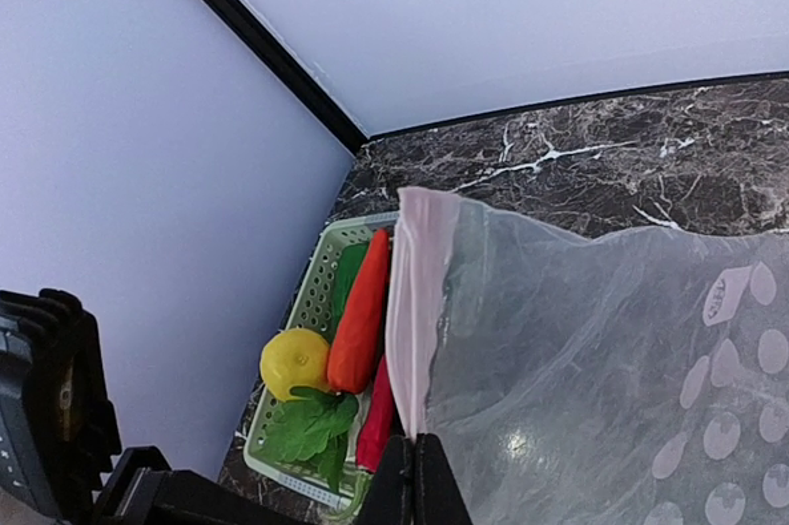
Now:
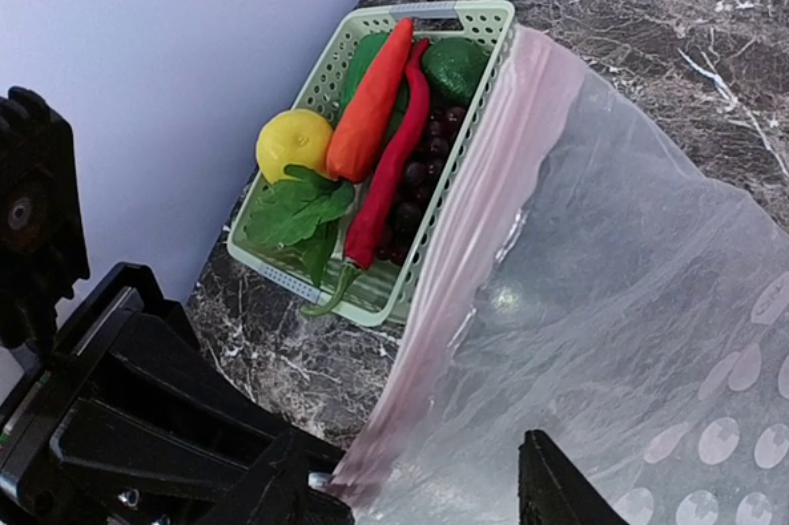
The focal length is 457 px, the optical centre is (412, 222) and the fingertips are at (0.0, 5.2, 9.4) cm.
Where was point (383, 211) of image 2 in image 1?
[387, 420]
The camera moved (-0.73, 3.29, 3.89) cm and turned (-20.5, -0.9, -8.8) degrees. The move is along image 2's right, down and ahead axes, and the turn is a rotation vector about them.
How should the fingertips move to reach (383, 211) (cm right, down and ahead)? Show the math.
In image 1: (387, 420)
Lens distortion: too large to triangulate
Depth by eye ≈ 34.2 cm
Right of the camera = (x - centre x) * depth / focal length = (383 - 412) * 34.2 / 457 = -2.2 cm
Down from the camera = (y - centre y) * depth / focal length = (211 - 222) * 34.2 / 457 = -0.8 cm
Offset = (right, down, depth) - fingertips = (-2.2, -0.8, 34.2) - (0.0, 5.2, 9.4) = (-2.2, -6.0, 24.8) cm
Is that point where the fingertips would close? no
